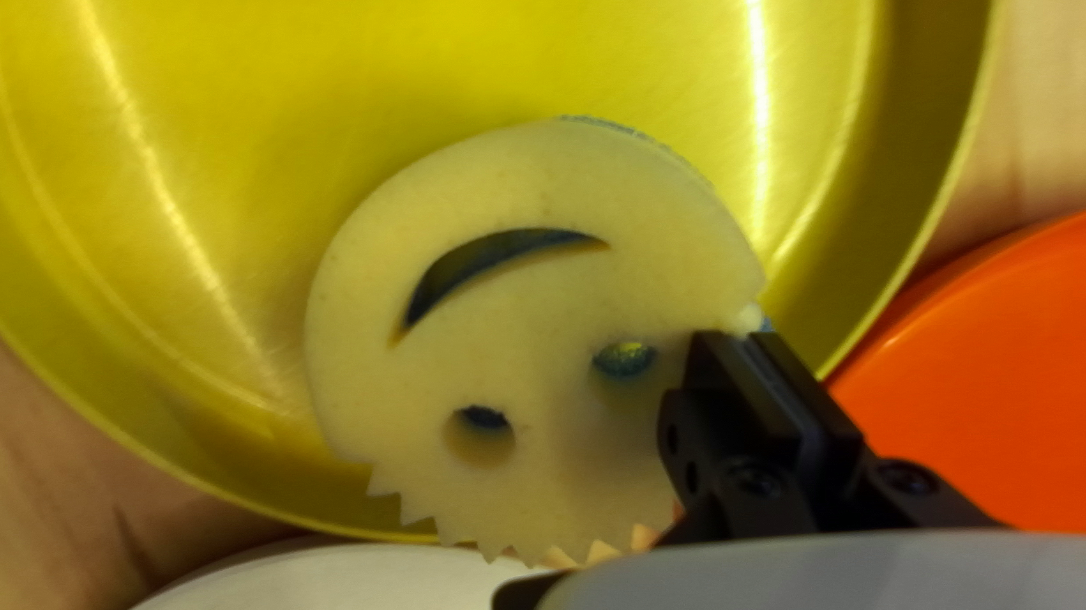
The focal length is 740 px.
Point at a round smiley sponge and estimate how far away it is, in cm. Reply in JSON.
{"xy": [536, 260], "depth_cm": 14.4}
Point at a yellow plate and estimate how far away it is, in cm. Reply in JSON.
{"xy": [140, 145], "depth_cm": 18.2}
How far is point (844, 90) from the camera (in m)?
0.195
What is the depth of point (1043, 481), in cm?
25.0
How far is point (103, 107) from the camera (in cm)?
17.9
